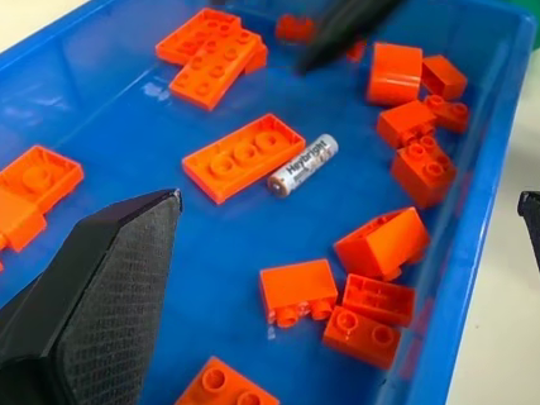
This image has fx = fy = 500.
Locate a flat orange brick with one point. Answer in JSON.
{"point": [245, 157]}

